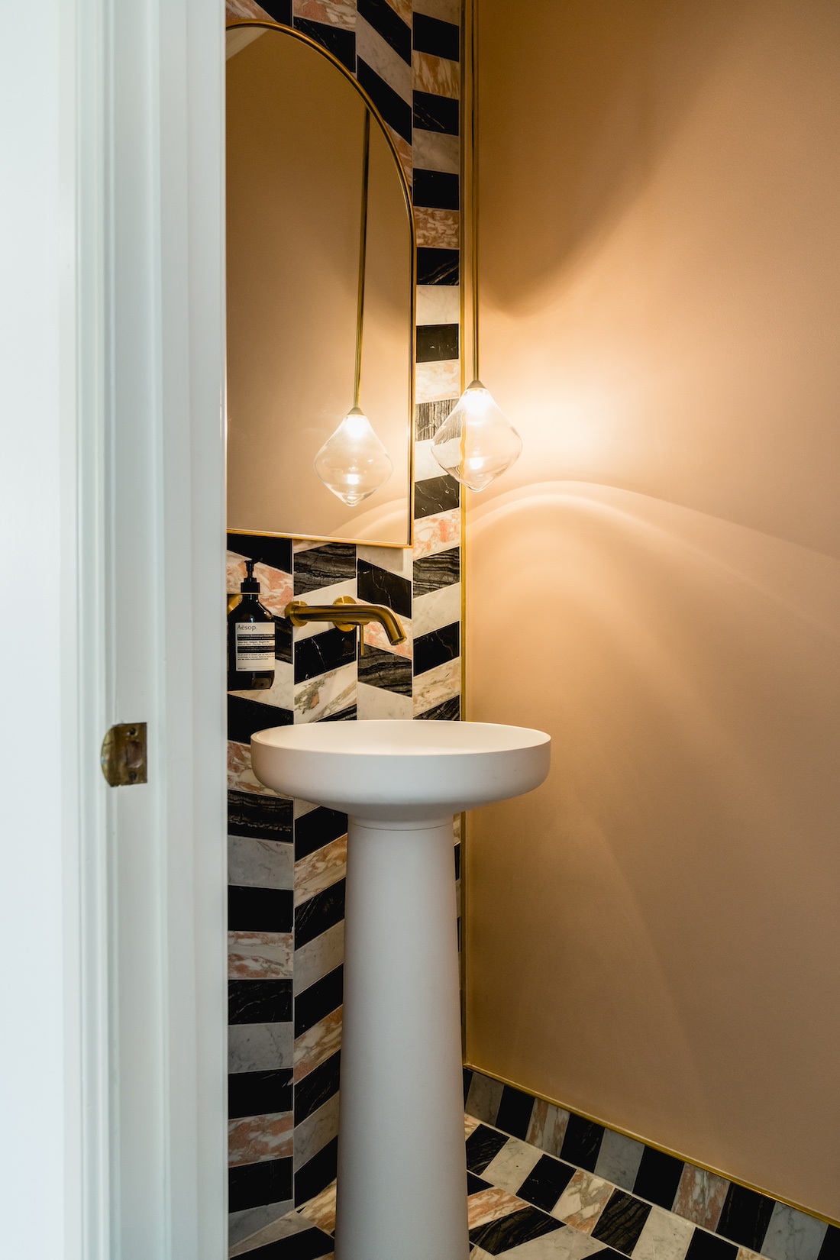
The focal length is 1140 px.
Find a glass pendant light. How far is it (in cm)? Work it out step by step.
Pixel: (477, 410)
Edge pixels: (473, 5), (477, 489)
Size in pixels = √((477 - 473)² + (489 - 5)²) = 484 px
Actual size ≈ 80.7 cm
Distance from the camera = focal length · actual size / size in pixels = 1140 · 80.7 / 484 = 190.1 cm
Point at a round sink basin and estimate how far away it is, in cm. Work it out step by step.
Pixel: (399, 765)
Edge pixels: (253, 765), (548, 765)
Size in pixels = 548 - 253 = 295 px
Actual size ≈ 39.3 cm
Distance from the camera = focal length · actual size / size in pixels = 1140 · 39.3 / 295 = 151.9 cm
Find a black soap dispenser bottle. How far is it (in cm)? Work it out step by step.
Pixel: (251, 641)
Edge pixels: (250, 560), (251, 691)
Size in pixels = √((251 - 250)² + (691 - 560)²) = 131 px
Actual size ≈ 20.1 cm
Distance from the camera = focal length · actual size / size in pixels = 1140 · 20.1 / 131 = 174.9 cm
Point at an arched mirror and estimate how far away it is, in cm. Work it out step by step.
Pixel: (314, 298)
Edge pixels: (295, 30), (333, 537)
Size in pixels = √((333 - 295)² + (537 - 30)²) = 508 px
Actual size ≈ 83.9 cm
Distance from the camera = focal length · actual size / size in pixels = 1140 · 83.9 / 508 = 188.3 cm
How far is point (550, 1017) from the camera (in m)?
1.998
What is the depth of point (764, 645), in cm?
172.2
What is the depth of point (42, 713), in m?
1.003
